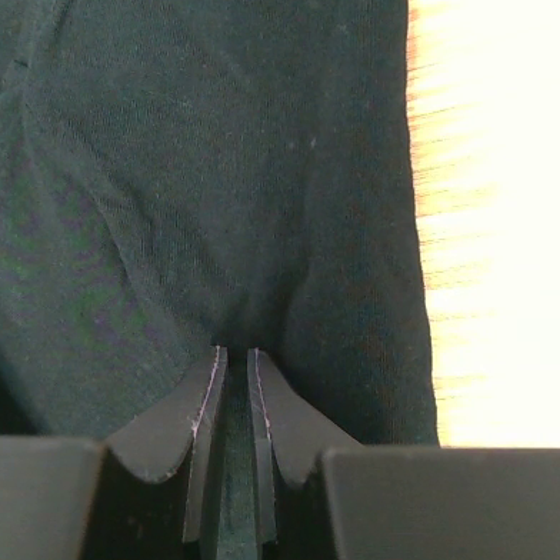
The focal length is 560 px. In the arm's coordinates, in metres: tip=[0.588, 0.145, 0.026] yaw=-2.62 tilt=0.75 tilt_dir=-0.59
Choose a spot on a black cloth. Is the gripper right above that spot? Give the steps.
Black cloth: pixel (76, 170)
Where the gripper would land: (234, 362)
Gap right in the picture ≈ -0.039 m
Gap up in the picture ≈ 0.050 m
Picture right, in the arm's axes = (cos(yaw), sin(yaw)) = (cos(-2.62), sin(-2.62)) = (-0.867, -0.498)
Picture up, in the arm's axes = (-sin(yaw), cos(yaw)) = (0.498, -0.867)
Move = gap right × picture right + gap up × picture up = -0.039 × (-0.867, -0.498) + 0.050 × (0.498, -0.867) = (0.059, -0.024) m
Target = tip + move = (0.588, 0.145) + (0.059, -0.024) = (0.647, 0.121) m
Distance to move = √(0.059² + (-0.024)²) = 0.064 m
Lined up (within 0.02 m)? 0.064 ≥ 0.02, so no
